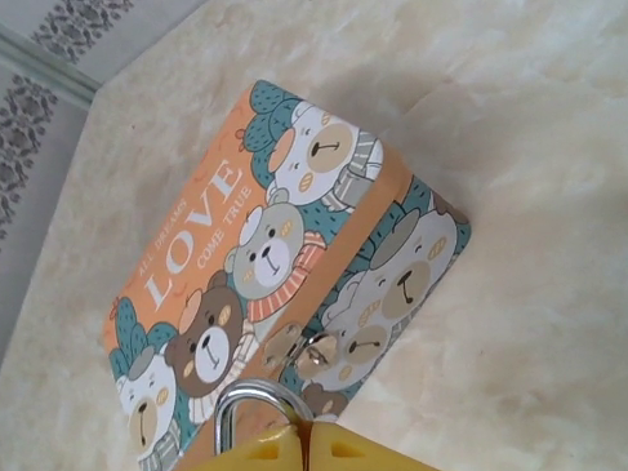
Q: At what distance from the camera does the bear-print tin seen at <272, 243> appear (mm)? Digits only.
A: 211
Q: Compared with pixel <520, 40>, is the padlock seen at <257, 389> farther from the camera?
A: no
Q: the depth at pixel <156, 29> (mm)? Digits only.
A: 697
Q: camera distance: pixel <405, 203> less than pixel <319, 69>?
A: yes
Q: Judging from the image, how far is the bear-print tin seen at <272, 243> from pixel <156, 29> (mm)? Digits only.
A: 596
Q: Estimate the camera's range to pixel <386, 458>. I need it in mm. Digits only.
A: 76
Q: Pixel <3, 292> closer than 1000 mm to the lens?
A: yes
